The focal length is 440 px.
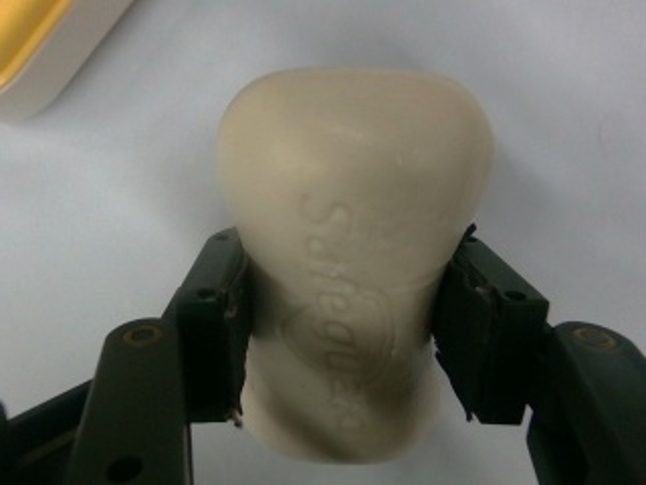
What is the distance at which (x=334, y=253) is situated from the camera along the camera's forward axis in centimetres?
6.7

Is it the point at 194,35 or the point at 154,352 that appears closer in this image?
the point at 154,352

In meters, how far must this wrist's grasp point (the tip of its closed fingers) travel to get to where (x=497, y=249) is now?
0.057

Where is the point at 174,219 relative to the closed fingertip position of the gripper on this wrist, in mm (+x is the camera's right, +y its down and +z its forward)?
(-45, -13, 13)

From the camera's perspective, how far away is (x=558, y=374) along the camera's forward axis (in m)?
0.066

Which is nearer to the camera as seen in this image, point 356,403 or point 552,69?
point 356,403

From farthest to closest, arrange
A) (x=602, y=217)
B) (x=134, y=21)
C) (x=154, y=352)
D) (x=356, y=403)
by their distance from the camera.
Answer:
1. (x=602, y=217)
2. (x=134, y=21)
3. (x=356, y=403)
4. (x=154, y=352)

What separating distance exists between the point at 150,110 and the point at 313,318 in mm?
84

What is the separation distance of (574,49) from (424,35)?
0.045m

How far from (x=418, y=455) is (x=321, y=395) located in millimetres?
74

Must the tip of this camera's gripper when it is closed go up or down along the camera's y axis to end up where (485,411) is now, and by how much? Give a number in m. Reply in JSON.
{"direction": "down", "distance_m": 0.022}

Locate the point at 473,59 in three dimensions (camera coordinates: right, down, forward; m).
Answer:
(0.044, -0.054, 0.131)

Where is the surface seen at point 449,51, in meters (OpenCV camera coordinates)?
(0.037, -0.056, 0.130)

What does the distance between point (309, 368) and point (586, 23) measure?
0.130m

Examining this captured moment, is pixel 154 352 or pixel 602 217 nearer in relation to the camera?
pixel 154 352

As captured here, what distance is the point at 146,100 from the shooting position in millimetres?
121

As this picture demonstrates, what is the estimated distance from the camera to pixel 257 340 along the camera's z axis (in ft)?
0.296

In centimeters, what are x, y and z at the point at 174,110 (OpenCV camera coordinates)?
(-4.2, -3.8, 12.3)

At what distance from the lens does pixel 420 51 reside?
12.9 cm

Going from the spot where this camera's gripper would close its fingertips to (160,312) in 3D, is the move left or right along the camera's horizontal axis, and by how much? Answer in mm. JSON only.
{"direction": "left", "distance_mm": 50}

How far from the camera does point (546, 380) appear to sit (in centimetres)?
7.0

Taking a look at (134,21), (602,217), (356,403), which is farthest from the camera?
(602,217)

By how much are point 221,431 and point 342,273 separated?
89mm

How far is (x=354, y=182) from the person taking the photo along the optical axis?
61 millimetres

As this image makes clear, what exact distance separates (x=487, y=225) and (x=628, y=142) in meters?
0.050

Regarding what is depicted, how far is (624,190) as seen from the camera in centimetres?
14.0

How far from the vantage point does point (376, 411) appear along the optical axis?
0.086 meters
